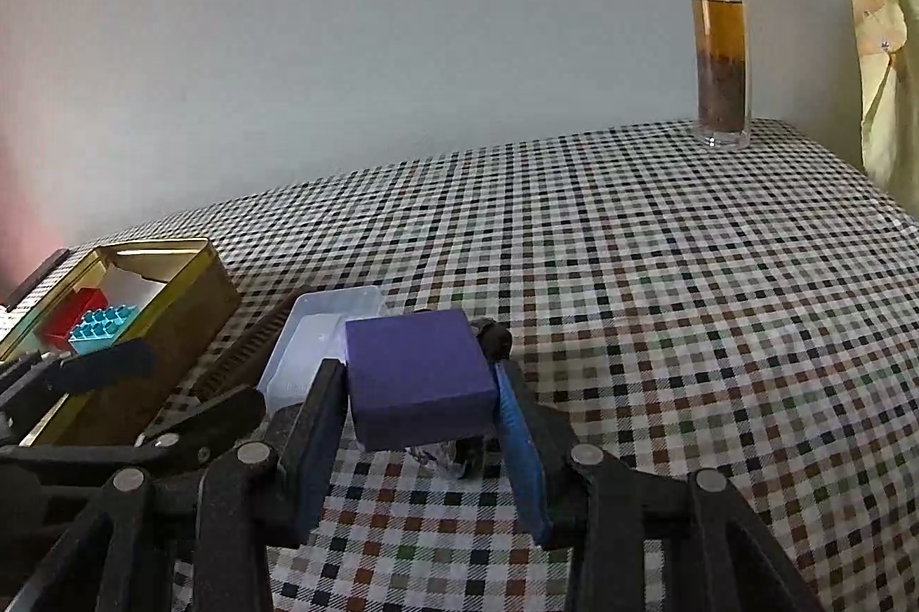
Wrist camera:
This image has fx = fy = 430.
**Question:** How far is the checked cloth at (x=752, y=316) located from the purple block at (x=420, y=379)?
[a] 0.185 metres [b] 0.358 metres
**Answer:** a

